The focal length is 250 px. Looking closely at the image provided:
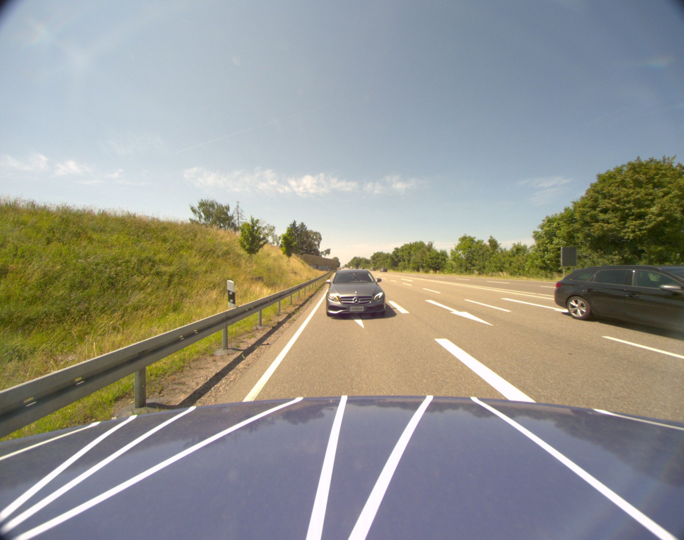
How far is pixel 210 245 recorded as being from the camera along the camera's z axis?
20329 millimetres

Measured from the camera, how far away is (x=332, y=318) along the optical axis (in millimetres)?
7553

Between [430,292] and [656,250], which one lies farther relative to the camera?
[656,250]

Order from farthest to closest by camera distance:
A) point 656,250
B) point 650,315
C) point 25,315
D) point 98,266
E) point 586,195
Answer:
point 586,195 → point 656,250 → point 98,266 → point 25,315 → point 650,315

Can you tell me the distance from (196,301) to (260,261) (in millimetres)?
11035

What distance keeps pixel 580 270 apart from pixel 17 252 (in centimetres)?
3754

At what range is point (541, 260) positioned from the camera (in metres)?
26.2

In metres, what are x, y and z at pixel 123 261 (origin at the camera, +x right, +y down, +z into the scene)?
(-11.50, -0.44, 13.45)

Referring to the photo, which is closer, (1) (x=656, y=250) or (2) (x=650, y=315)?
(2) (x=650, y=315)

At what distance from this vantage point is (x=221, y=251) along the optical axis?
68.3ft

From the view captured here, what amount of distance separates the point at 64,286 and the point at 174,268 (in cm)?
483

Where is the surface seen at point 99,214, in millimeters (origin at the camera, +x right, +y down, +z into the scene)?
(-14890, -3442, 15726)

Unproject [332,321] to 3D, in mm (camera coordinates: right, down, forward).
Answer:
(-270, 1600, 7796)

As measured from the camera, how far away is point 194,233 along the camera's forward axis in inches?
802

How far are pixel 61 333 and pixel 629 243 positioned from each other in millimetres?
33334

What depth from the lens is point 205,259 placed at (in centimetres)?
1863

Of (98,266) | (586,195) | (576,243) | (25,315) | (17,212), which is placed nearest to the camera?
(25,315)

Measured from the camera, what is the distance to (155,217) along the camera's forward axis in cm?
1819

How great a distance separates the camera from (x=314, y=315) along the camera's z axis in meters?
8.95

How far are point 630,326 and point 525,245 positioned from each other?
34.7 m

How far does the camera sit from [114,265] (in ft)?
42.2

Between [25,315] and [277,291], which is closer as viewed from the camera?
[25,315]

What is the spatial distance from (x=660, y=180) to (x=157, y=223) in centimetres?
3484
